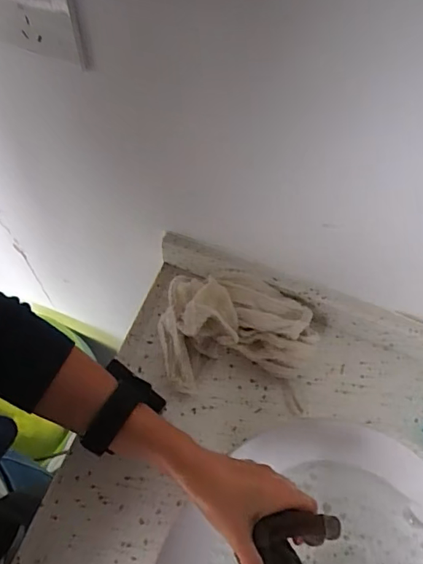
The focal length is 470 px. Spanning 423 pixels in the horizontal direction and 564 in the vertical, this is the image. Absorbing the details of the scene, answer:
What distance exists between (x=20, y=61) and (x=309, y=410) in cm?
43.1

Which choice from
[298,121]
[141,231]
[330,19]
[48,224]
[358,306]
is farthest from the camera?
[48,224]

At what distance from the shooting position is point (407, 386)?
519mm

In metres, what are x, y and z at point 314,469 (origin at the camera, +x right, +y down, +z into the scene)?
(0.116, 0.211, 0.555)

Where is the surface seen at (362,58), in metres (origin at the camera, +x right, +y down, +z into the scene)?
(0.095, -0.141, 0.293)

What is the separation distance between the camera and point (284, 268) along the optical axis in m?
0.515

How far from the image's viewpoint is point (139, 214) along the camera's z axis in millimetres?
540

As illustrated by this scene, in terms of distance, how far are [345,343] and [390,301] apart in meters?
0.073

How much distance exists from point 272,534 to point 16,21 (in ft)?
1.522

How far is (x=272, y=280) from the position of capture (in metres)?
0.517

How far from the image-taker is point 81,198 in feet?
1.812

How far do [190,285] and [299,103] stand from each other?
0.220 metres

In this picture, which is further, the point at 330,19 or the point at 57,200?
the point at 57,200

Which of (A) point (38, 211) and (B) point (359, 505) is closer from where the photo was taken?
(B) point (359, 505)

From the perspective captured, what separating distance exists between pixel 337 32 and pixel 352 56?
0.025 metres

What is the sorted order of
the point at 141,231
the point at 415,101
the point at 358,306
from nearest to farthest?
the point at 415,101 < the point at 358,306 < the point at 141,231

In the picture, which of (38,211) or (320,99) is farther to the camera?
(38,211)

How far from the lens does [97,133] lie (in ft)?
1.476

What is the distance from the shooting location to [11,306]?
0.397 m

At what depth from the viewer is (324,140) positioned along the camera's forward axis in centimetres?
39.0

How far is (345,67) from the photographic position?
1.007 ft

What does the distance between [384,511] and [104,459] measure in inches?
12.26

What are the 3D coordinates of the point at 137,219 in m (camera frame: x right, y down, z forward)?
(-0.088, -0.075, 0.550)
